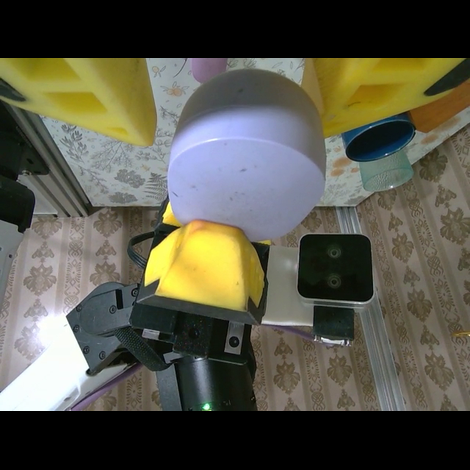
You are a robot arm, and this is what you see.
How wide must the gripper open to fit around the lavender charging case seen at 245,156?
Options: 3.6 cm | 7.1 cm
3.6 cm
